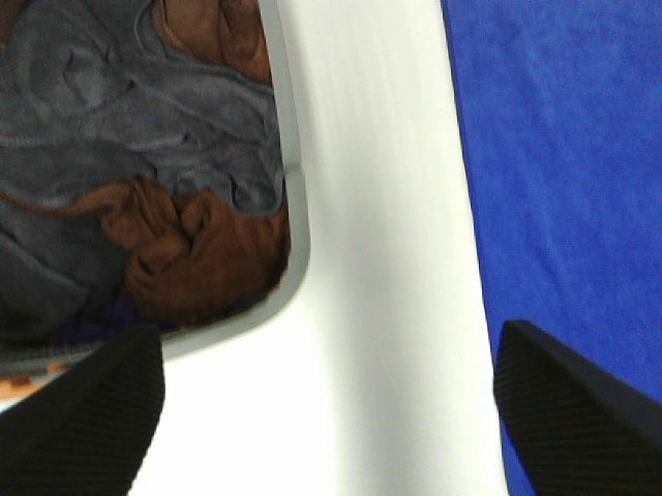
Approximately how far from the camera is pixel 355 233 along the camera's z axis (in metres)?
0.440

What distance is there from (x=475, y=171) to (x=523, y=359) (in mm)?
363

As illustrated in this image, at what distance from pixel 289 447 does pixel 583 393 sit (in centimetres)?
36.5

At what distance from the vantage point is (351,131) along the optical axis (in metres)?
0.455

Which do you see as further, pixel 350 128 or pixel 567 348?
pixel 350 128

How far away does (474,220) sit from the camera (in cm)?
44.5

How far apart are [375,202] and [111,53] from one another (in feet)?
0.790

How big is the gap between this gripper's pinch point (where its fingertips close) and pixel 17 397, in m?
0.201

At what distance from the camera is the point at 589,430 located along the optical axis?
0.277 ft

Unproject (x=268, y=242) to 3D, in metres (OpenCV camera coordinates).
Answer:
(-0.051, 0.014, 0.429)

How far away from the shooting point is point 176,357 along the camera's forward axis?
0.239m

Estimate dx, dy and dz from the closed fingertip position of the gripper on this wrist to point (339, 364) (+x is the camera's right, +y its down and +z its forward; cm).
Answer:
(0.9, 8.3, 30.1)

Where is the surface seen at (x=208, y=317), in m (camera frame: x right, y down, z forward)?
(-0.100, 0.076, 0.423)

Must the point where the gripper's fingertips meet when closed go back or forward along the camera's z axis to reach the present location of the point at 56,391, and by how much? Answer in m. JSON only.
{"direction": "back", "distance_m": 0.034}

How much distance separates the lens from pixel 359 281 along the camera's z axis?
43.3 centimetres

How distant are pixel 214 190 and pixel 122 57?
0.122 meters

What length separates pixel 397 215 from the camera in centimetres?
44.3

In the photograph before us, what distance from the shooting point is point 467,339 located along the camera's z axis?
427 mm

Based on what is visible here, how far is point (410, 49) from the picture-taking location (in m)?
0.469

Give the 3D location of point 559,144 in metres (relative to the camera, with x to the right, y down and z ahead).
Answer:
(0.204, -0.072, 0.456)

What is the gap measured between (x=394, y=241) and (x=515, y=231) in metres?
0.105

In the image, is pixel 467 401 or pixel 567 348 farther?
pixel 467 401

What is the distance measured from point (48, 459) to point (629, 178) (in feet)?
1.611

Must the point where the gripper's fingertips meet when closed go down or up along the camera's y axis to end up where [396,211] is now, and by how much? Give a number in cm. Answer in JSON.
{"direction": "up", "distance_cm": 4.4}
